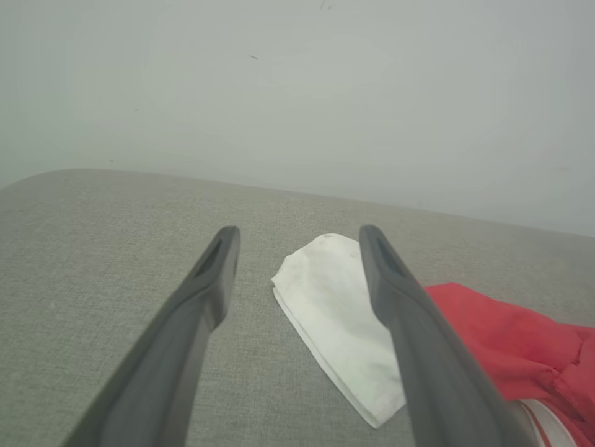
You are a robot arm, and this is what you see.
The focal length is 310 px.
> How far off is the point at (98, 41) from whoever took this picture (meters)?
0.488
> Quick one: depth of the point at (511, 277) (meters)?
0.321
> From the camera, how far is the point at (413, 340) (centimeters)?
6.6
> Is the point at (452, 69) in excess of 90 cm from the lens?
Nope
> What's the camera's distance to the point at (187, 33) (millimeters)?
480
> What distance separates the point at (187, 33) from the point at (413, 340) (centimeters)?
57.0
